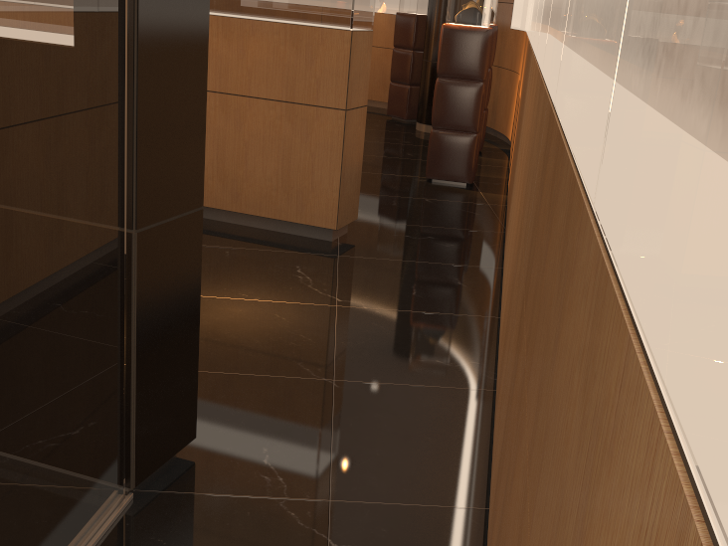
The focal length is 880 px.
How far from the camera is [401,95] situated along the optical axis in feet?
41.5

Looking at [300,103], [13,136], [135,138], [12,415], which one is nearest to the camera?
[13,136]

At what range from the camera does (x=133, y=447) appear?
114 inches

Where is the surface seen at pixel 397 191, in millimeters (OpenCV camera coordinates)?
(306, -746, 8062)

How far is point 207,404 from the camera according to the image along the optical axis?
368 cm

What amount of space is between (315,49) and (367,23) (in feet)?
1.37

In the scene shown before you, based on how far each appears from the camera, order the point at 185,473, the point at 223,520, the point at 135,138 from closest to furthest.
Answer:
1. the point at 135,138
2. the point at 223,520
3. the point at 185,473

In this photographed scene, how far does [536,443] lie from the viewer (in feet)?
4.54

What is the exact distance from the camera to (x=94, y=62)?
234 centimetres

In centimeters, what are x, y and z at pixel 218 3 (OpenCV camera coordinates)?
(-99, -183, 603)

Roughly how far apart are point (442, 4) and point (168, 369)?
30.6 feet

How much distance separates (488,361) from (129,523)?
2.08 m

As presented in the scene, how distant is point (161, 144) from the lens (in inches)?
107

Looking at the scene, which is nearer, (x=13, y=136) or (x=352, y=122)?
(x=13, y=136)

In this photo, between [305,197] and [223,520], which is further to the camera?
[305,197]

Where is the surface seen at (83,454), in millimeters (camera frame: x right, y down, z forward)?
(-810, 523, 2582)

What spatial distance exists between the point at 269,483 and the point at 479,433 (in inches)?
37.6

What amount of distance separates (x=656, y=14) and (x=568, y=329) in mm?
465

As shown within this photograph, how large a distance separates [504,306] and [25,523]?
2.49 meters

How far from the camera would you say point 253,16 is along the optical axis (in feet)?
19.6

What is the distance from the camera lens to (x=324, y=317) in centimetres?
477

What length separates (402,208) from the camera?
742 cm

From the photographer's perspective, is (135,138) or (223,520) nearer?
(135,138)
